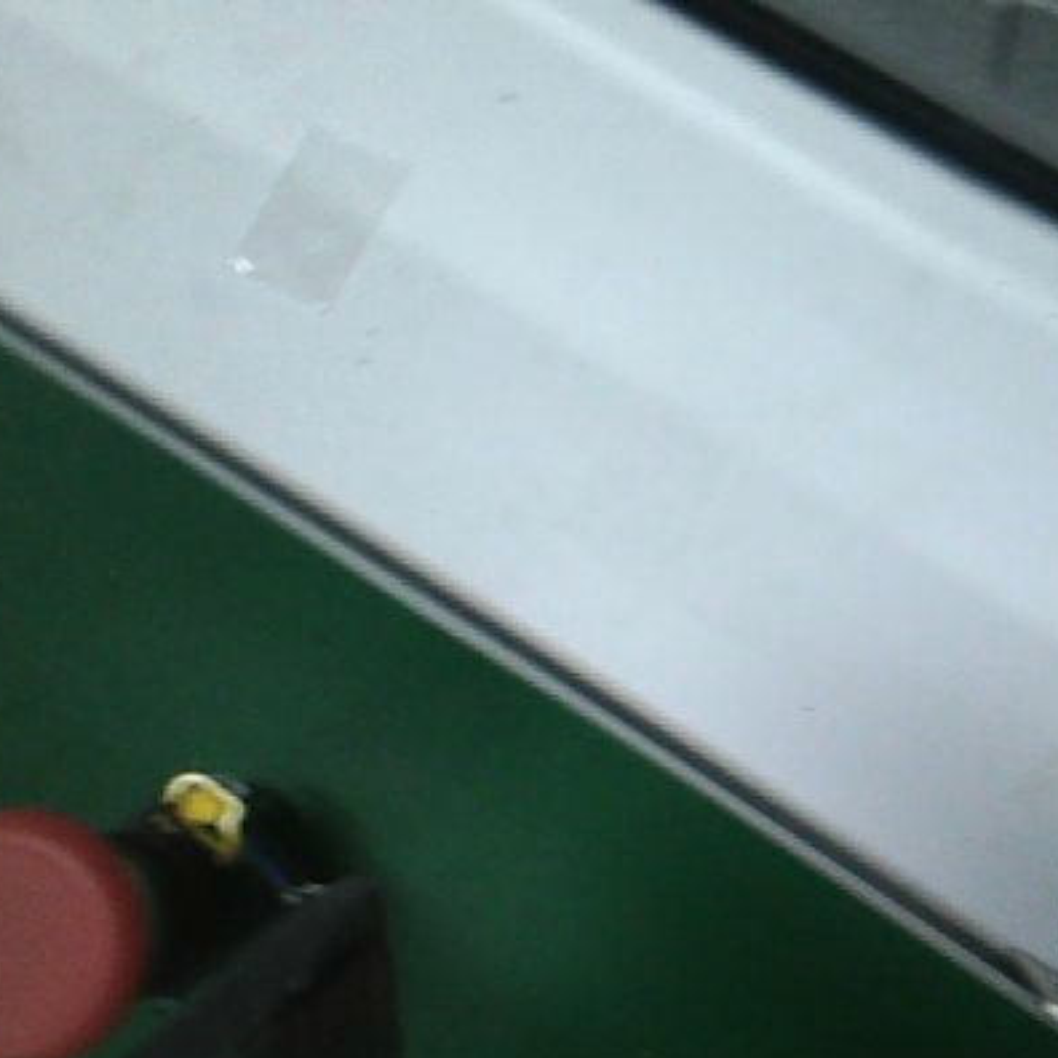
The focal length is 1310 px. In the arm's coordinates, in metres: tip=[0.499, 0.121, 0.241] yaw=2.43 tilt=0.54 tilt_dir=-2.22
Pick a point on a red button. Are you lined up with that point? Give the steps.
Red button: pixel (20, 928)
Where the gripper would land: (781, 904)
Error right in the picture ≈ -0.109 m
Error up in the picture ≈ 0.002 m
Picture right, in the arm's axes = (cos(yaw), sin(yaw)) = (cos(2.43), sin(2.43)) = (-0.757, 0.653)
Picture up, in the arm's axes = (-sin(yaw), cos(yaw)) = (-0.653, -0.757)
Move = error right × picture right + error up × picture up = -0.109 × (-0.757, 0.653) + 0.002 × (-0.653, -0.757) = (0.081, -0.073) m
New position = tip + move = (0.499, 0.121) + (0.081, -0.073) = (0.580, 0.048) m
Length of the move = √(0.081² + (-0.073)²) = 0.109 m
Lined up (within 0.02 m)? 0.109 ≥ 0.02, so no
